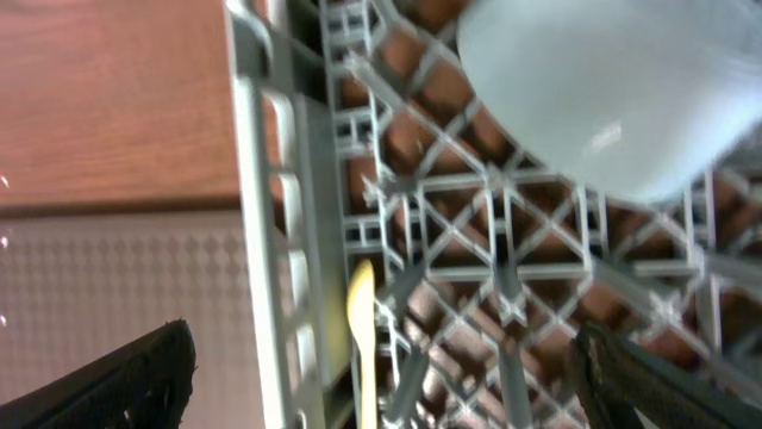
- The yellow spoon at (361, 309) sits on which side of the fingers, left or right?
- Left.
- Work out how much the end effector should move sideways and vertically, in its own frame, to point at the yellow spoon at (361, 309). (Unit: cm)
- 1.0 cm to the left, 7.5 cm down.
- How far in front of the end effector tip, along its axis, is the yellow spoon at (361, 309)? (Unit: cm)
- 11.2 cm.
